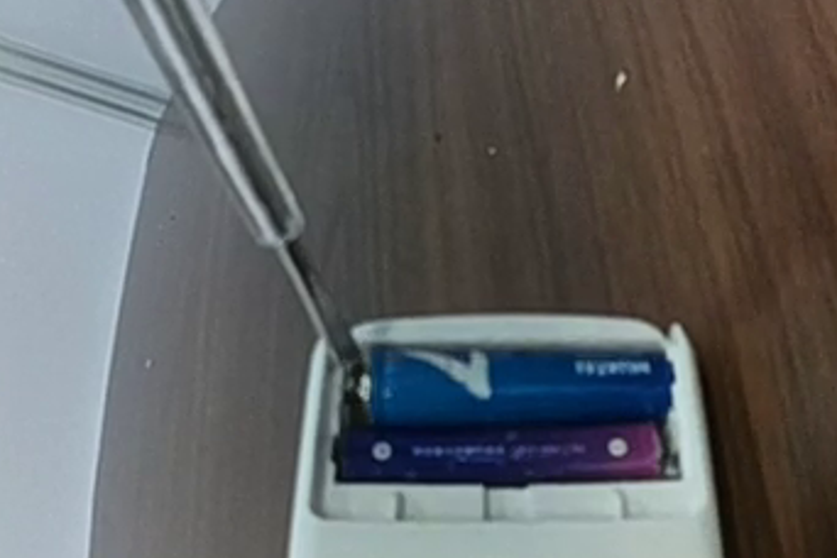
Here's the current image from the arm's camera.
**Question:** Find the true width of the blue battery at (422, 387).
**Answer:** 1.0 cm

